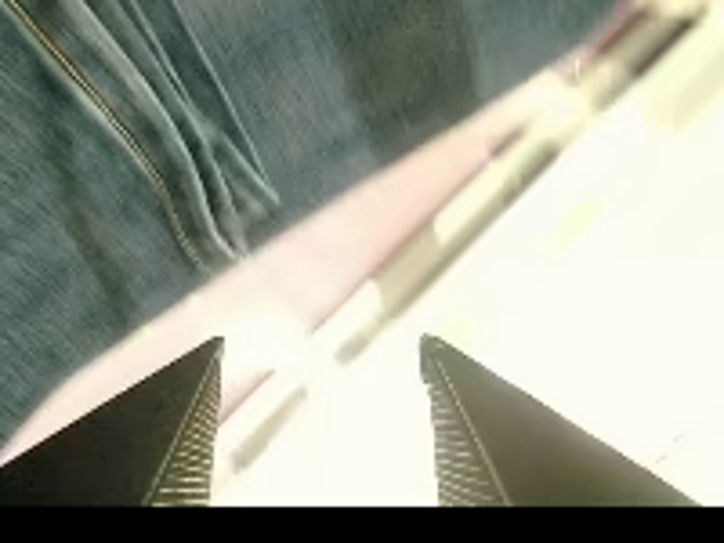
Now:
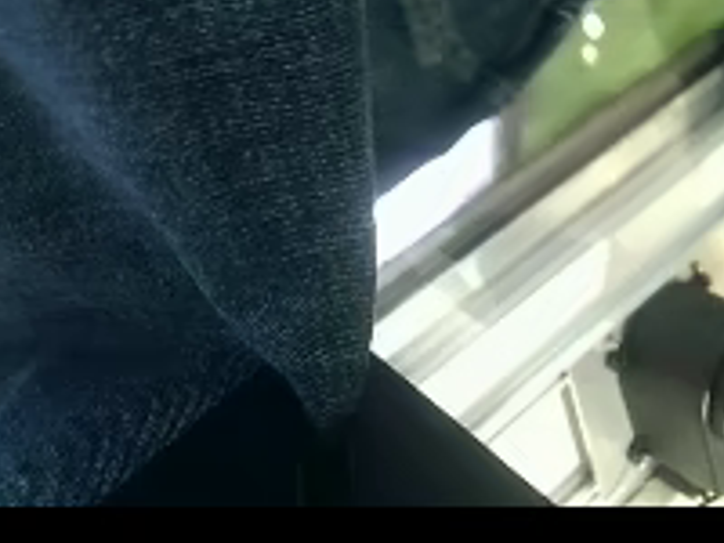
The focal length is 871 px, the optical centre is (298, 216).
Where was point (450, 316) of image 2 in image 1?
[644, 140]
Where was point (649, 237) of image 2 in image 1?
out of view
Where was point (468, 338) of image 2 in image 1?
[664, 160]
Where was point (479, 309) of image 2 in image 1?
[676, 124]
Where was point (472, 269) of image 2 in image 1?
[670, 80]
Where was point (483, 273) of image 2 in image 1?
[682, 81]
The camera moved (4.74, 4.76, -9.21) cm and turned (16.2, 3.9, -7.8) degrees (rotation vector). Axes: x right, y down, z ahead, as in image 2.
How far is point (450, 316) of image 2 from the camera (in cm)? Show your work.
Same point in image 1: (644, 140)
Lens distortion: small
With the camera's turn undone = (644, 140) rotated by (-16.2, -3.9, 7.8) degrees = (574, 431)
Shift in x = 574 - 450 = 124 px
Pixels from centre = 574 - 298 = 276 px
Depth = (focal length * move right - pixels from centre * move ahead) / shift = (871 * 4.74 - 276 * (-9.21)) / 124 = (4128.54 - (-2541.96)) / 124 = 6670.5 / 124 = 53.8 cm
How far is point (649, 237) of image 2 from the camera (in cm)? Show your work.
Same point in image 1: out of view, so can't triangulate
Depth by eye: about 60.8 cm
